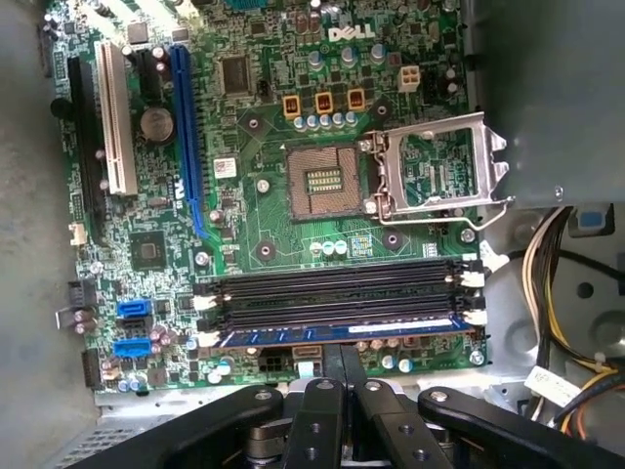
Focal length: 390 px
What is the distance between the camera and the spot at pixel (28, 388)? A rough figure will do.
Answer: About 20 centimeters.
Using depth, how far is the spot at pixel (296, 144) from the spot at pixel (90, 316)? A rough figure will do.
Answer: About 16 centimeters.
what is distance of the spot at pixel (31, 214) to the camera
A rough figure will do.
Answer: About 21 centimeters.
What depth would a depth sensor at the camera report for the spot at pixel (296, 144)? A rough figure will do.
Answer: About 23 centimeters.
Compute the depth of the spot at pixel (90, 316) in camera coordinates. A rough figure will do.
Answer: About 23 centimeters.
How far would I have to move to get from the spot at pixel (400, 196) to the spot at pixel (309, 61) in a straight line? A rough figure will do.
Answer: About 9 centimeters.
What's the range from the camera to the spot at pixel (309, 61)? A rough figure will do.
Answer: About 22 centimeters.
